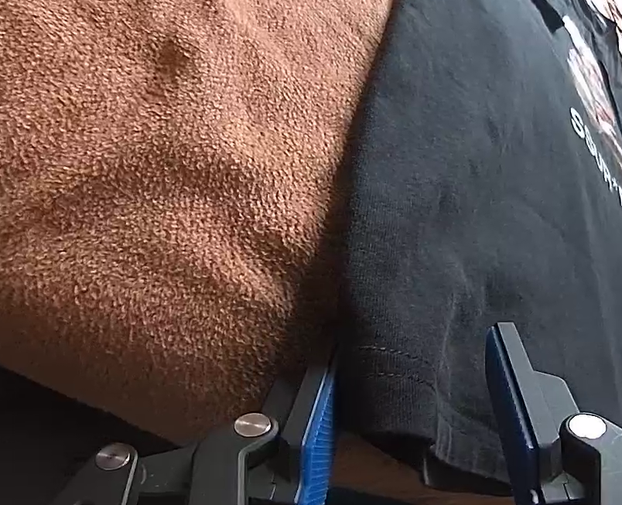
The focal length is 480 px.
Distance from pixel (x=350, y=310) to pixel (x=53, y=93)? Give it in cm. Round it. Approx. 9 centimetres
Please report the distance between the lens and pixel (x=236, y=348). Give it in cm. Round it. Approx. 11 centimetres
Estimate how far from the lens pixel (x=241, y=153) is. Give it in cm. Round it. Approx. 12 centimetres
Is pixel (x=185, y=25) more remote from the camera than pixel (x=53, y=93)? Yes
Checking: how far is pixel (x=350, y=310) from my camera right now? Give it in cm. Round it. Approx. 12 centimetres
